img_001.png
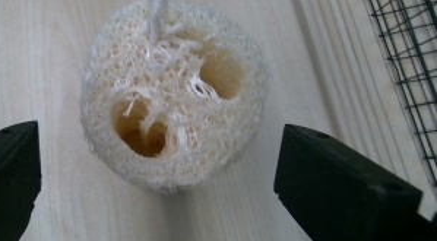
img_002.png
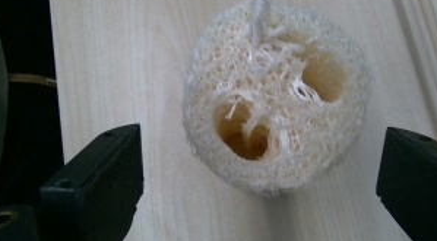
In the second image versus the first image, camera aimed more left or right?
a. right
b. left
b
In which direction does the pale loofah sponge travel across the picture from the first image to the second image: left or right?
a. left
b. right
b
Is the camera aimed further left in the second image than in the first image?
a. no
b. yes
b
